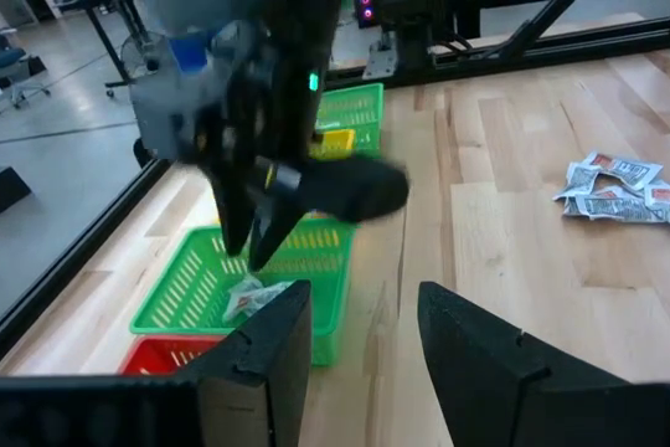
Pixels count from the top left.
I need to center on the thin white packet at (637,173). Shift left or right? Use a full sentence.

To center on the thin white packet at (637,173), the arm must translate right.

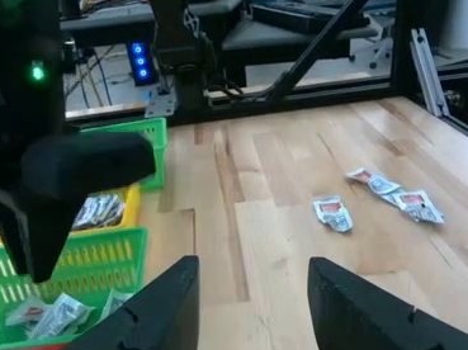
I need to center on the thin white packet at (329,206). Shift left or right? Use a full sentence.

To center on the thin white packet at (329,206), the arm must translate right.

